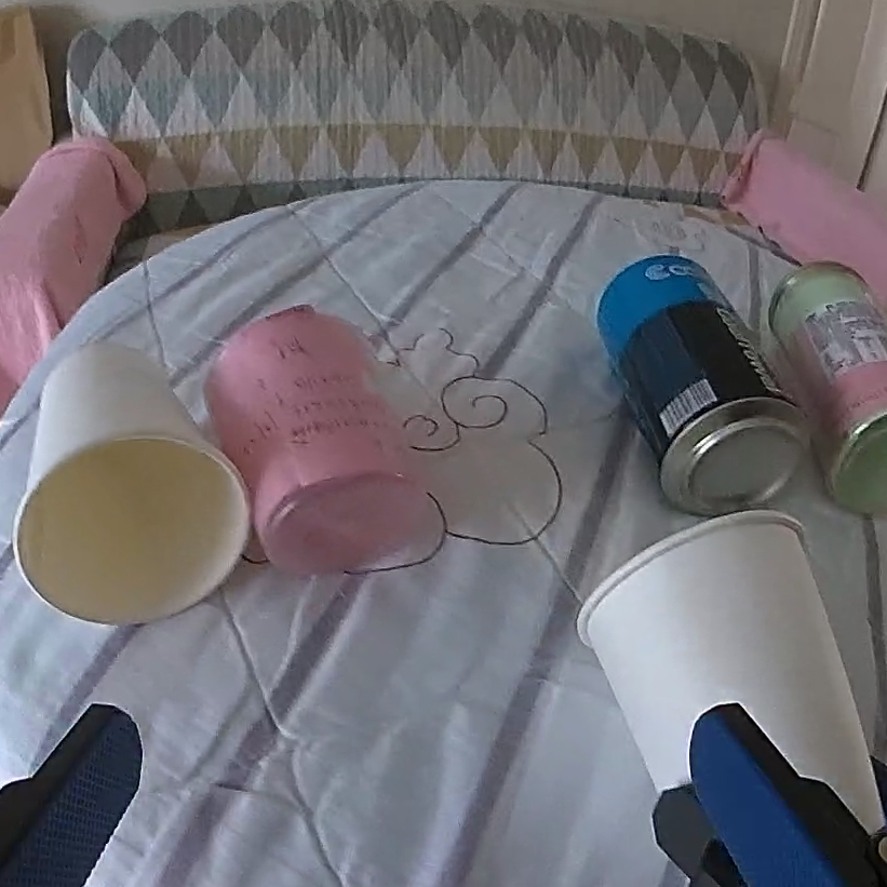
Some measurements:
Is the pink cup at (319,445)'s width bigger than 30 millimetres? yes
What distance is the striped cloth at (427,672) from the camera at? About 20 centimetres from the camera.
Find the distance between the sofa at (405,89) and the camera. It's about 110 centimetres away.
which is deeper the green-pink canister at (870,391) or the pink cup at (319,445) The green-pink canister is more distant.
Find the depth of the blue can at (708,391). Looks like 22 centimetres.
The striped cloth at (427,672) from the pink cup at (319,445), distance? Close to 7 centimetres.
